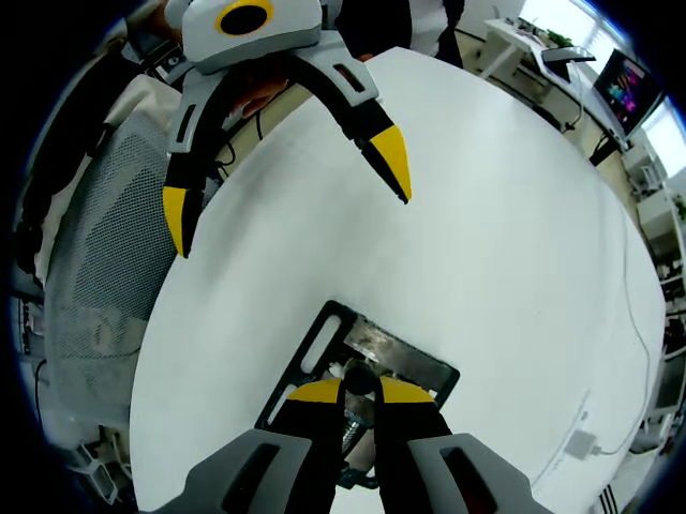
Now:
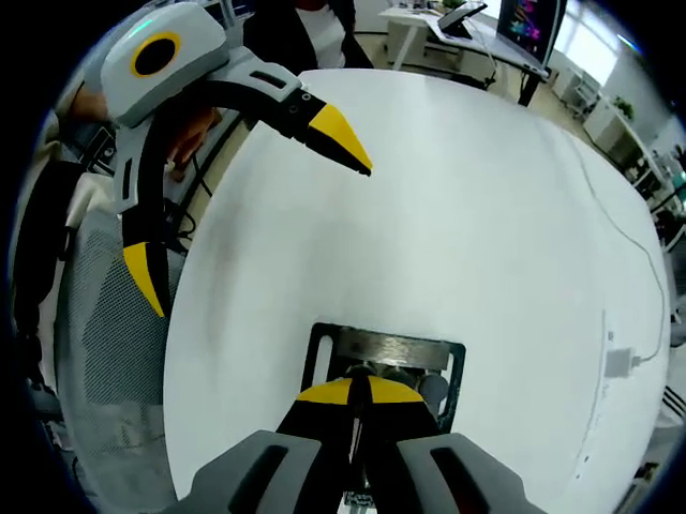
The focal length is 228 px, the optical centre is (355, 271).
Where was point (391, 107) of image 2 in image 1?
[470, 115]
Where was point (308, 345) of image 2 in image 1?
[314, 319]
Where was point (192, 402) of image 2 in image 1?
[176, 335]
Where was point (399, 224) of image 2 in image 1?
[442, 233]
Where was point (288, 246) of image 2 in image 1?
[327, 215]
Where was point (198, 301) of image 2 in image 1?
[216, 238]
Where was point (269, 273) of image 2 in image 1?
[298, 235]
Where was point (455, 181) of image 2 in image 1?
[507, 212]
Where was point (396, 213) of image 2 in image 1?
[443, 222]
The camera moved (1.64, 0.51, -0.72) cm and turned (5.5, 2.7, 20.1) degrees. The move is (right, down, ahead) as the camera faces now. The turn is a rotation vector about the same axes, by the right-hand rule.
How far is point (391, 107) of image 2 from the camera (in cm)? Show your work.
Match in image 1: (470, 115)
Lens distortion: too large to triangulate
Depth: about 28.3 cm
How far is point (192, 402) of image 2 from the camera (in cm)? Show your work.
Match in image 1: (176, 335)
Lens distortion: too large to triangulate
Depth: about 16.9 cm
